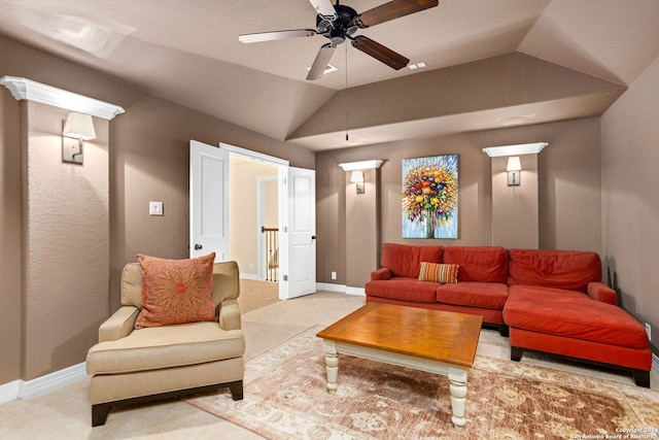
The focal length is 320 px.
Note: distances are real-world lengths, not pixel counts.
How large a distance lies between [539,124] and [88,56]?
16.1 ft

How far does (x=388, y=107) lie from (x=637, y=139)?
246 cm

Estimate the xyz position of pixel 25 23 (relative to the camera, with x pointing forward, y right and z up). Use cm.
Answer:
(217, -205, 133)

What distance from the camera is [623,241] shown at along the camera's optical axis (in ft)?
10.7

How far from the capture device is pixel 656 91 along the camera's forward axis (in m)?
2.56

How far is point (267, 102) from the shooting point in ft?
13.2

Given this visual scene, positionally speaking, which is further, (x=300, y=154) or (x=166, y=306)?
(x=300, y=154)

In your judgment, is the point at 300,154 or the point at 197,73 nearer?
the point at 197,73

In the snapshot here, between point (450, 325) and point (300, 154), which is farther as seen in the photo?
point (300, 154)

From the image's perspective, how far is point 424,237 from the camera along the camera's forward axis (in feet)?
15.9

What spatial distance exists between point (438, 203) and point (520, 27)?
2.37 meters

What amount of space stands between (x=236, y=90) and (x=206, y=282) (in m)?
2.24

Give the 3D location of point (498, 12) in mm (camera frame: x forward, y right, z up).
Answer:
(2641, 1393, 1702)

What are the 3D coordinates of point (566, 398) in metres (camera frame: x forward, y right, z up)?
(2.18, 1.61, -1.21)

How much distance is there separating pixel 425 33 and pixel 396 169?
7.74 feet

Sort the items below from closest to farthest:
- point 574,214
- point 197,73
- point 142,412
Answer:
point 142,412 → point 197,73 → point 574,214

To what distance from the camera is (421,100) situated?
390cm

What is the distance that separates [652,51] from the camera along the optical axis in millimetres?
2494

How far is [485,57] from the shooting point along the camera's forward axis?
11.5 ft

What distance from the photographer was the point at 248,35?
204cm

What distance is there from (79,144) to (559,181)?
514 cm

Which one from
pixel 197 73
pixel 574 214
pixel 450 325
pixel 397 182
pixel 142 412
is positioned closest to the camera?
pixel 142 412

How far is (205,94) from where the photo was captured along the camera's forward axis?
137 inches
